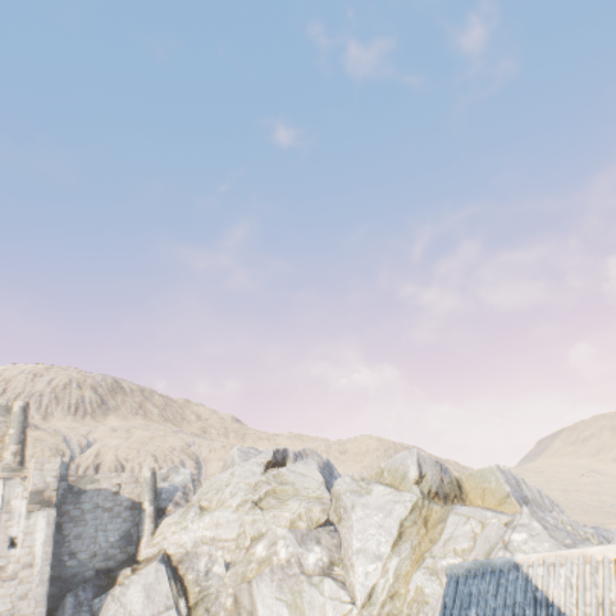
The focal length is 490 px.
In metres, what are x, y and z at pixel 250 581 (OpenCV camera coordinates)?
(-3.29, 16.79, 29.76)

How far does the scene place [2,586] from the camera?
27.6 metres

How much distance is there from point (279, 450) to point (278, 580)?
613 inches

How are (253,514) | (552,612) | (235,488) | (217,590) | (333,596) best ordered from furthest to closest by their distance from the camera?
(235,488), (253,514), (217,590), (333,596), (552,612)

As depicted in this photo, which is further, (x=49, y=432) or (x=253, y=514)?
(x=49, y=432)

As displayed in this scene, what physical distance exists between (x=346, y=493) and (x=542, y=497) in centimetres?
1782

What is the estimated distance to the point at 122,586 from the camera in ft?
103

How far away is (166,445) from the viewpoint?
248 feet

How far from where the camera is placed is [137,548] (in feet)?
112

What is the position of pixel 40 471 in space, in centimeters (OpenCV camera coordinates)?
(-1573, 998, 3048)

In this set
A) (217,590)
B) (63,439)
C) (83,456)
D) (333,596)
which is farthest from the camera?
(63,439)

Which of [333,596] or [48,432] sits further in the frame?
[48,432]

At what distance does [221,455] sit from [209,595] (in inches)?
1684

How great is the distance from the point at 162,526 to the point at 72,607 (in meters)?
6.59

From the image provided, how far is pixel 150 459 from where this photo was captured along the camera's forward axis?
68.7 metres

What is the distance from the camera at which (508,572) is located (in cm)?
766

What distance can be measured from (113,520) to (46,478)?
630 centimetres

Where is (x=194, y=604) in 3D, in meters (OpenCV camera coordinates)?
(-6.92, 18.78, 31.05)

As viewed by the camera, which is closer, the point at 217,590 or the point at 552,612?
the point at 552,612

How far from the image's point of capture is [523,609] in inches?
275

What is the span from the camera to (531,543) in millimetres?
22066

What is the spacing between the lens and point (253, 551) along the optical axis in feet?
105

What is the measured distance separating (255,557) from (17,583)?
13.0 m
